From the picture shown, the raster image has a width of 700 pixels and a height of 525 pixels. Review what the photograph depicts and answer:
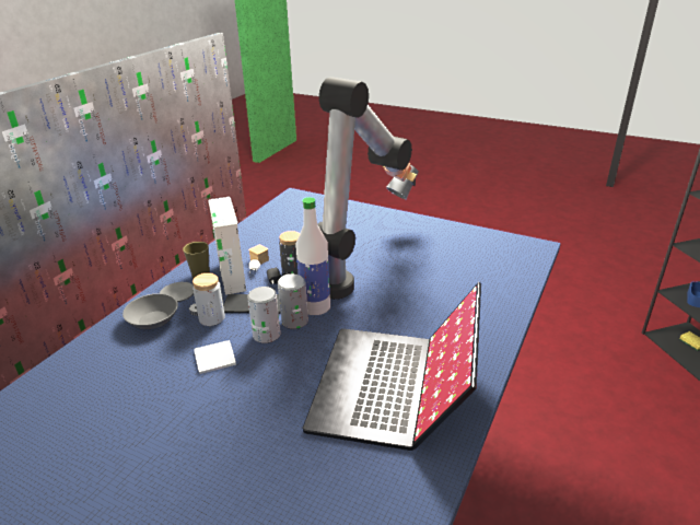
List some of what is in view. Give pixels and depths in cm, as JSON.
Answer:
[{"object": "jar", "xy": [208, 299], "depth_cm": 135.7}, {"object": "bowl", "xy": [150, 311], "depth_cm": 145.3}, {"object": "bottle", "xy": [313, 260], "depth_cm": 135.2}, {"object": "cup", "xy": [197, 258], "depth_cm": 152.9}]

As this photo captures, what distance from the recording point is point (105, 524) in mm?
953

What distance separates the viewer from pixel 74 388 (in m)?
1.228

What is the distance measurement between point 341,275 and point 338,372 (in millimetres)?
319

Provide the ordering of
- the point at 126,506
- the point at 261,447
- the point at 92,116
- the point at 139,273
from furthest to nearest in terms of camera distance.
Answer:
the point at 139,273 > the point at 92,116 > the point at 261,447 > the point at 126,506

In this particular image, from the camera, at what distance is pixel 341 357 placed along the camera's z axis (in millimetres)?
1281

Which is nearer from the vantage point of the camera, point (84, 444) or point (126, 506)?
point (126, 506)

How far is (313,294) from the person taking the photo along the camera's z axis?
140.2cm

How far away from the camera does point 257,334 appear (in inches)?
52.37

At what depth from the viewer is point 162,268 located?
1.920 m

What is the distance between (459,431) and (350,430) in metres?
0.212

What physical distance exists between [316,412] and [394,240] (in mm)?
744

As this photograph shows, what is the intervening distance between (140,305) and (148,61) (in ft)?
2.404

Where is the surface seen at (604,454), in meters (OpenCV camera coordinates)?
(0.941, 0.711, 2.114)

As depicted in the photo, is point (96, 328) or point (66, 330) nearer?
point (96, 328)

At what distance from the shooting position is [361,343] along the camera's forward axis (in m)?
1.318

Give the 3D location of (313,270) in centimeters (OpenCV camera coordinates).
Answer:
(-8.8, 2.0, 136.6)

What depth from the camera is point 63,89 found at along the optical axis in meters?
1.448
